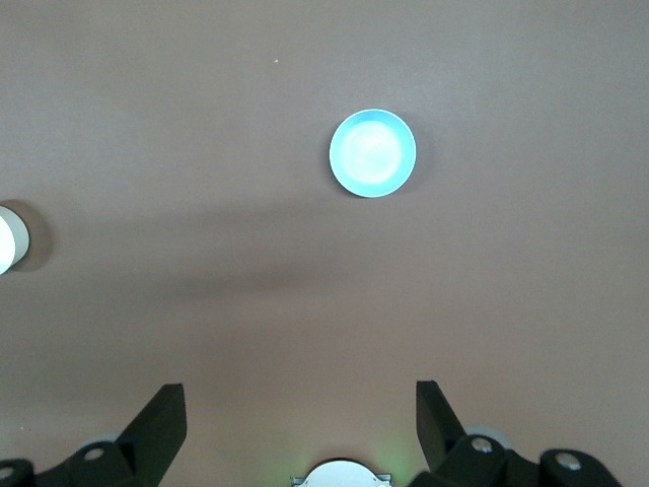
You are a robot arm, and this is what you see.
How far off is the surface at (216, 372) from the surface at (566, 268)?
Answer: 60.0 centimeters
Find the real distance, not the image one, between the blue bowl near (372, 153) and the spot near (8, 239).
Answer: 56.2 centimeters
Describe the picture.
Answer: A robot gripper's two dark fingers reach in over a plain greyish-brown surface with a round light blue dish on it and part of a white round object at the left edge.
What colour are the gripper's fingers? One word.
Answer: Black
what is distance of the spot near (8, 239) to the camera
Answer: 58.5 centimeters
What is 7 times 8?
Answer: Seven times eight is 56.
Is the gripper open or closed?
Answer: It is open.
